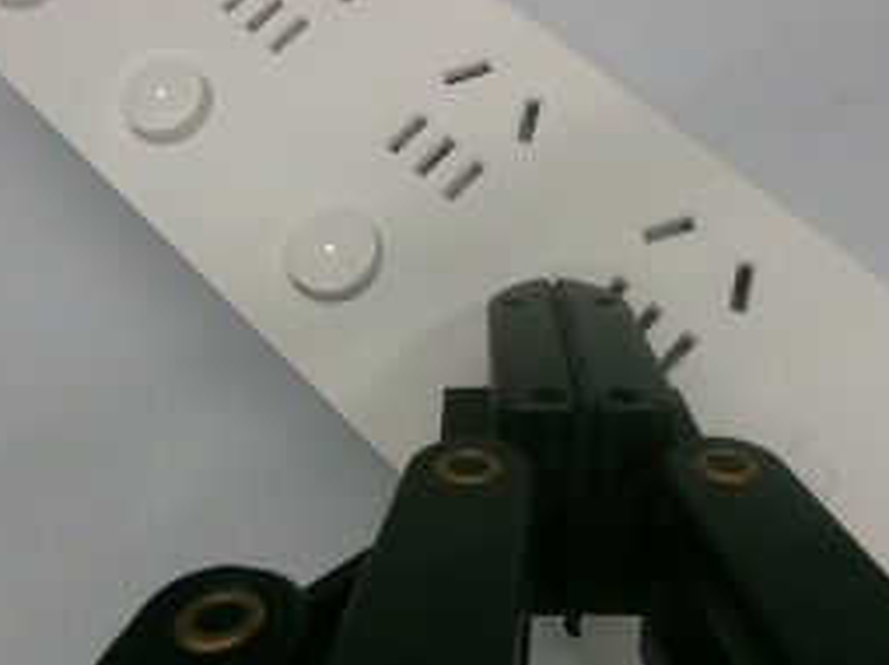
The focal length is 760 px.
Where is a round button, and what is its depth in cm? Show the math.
Pixel: (334, 239)
Opposite edges: (288, 255), (379, 255)
Span in the image = 379 − 288 = 91 px
Actual span ≈ 1.5 cm
Distance from the camera = focal length × actual span / span in the image = 760 × 1.5 / 91 = 12.5 cm
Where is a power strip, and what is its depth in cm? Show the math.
Pixel: (365, 145)
Opposite edges: (316, 383), (561, 51)
Span in the image = √((561 − 316)² + (383 − 51)²) = 413 px
Actual span ≈ 6.8 cm
Distance from the camera = focal length × actual span / span in the image = 760 × 6.8 / 413 = 12.5 cm
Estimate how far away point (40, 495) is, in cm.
14.7
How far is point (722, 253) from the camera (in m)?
0.11
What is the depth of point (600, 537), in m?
0.08
